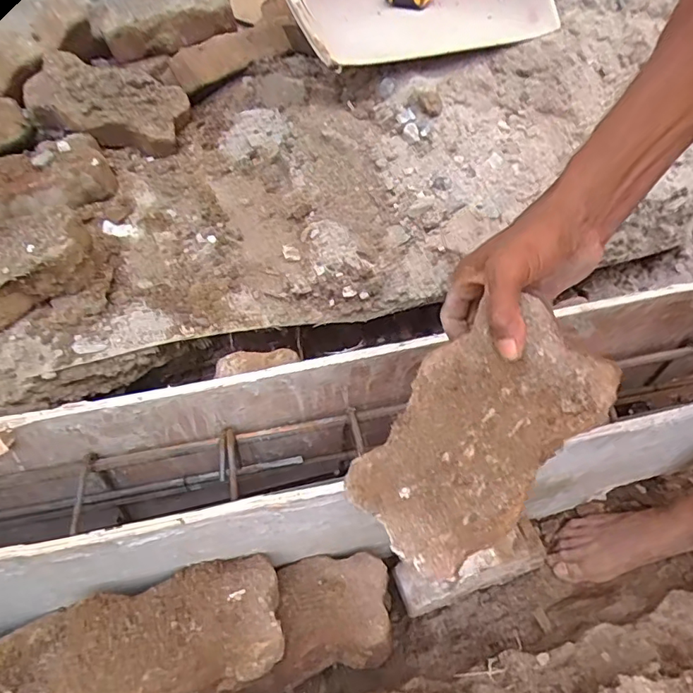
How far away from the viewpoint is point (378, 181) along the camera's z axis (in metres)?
0.729

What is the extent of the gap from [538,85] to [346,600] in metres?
0.776

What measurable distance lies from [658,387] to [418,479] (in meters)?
0.607

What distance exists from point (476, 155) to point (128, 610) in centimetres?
70.7

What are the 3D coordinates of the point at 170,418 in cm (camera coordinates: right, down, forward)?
(-19.9, 8.1, 58.7)

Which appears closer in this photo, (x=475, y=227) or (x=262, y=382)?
(x=262, y=382)

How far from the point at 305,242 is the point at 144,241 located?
222 mm

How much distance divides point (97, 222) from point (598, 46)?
0.803 meters

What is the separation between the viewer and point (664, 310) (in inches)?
26.00

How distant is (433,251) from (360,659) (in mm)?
502

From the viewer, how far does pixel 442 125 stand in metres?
0.734

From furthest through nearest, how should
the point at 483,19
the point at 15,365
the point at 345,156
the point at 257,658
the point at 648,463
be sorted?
1. the point at 483,19
2. the point at 345,156
3. the point at 648,463
4. the point at 15,365
5. the point at 257,658

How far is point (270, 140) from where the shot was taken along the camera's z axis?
0.771 m

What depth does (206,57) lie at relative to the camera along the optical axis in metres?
0.826

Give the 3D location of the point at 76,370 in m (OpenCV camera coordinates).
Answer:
(-0.332, 0.029, 0.637)

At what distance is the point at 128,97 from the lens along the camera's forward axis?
773 mm

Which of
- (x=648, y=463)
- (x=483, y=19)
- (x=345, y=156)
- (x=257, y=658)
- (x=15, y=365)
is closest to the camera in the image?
(x=257, y=658)

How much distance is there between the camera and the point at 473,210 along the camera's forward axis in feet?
2.293

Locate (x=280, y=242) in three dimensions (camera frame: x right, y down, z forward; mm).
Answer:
(-91, -143, 713)

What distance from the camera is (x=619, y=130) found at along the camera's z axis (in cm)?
35.0

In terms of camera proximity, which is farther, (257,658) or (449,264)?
(449,264)

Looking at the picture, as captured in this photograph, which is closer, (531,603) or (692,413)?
(692,413)

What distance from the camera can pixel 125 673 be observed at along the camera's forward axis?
47.4cm
